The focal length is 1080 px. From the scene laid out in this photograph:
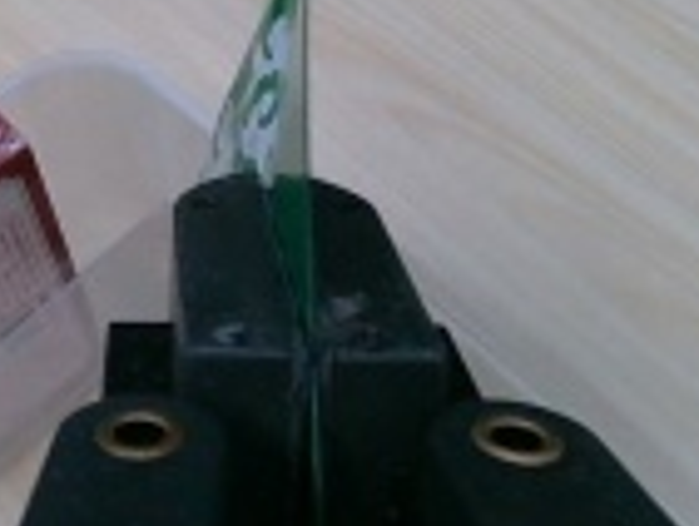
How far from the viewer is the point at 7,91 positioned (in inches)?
9.98

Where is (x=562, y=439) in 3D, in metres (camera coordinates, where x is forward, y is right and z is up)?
(0.073, 0.013, -0.011)

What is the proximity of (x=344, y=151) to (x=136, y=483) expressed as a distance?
0.297 metres

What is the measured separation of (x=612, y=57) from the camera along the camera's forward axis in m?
0.380

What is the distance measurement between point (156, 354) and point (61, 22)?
309 mm

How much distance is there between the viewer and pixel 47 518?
0.061 meters

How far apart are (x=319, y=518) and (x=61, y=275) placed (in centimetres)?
18.6

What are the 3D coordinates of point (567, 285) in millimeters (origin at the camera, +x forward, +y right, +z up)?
(343, 63, -6)

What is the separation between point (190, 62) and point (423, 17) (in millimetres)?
83

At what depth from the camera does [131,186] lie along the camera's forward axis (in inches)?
11.46

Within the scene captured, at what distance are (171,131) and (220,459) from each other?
0.668 feet

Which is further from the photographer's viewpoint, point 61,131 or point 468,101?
point 468,101

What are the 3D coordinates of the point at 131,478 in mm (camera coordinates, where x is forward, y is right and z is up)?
(66, -13, -13)

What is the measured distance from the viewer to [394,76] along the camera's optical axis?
14.59 inches

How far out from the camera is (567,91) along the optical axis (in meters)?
0.373

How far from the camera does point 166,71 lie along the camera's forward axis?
36.5cm

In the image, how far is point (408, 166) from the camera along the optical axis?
0.357 metres

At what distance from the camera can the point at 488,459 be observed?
71mm
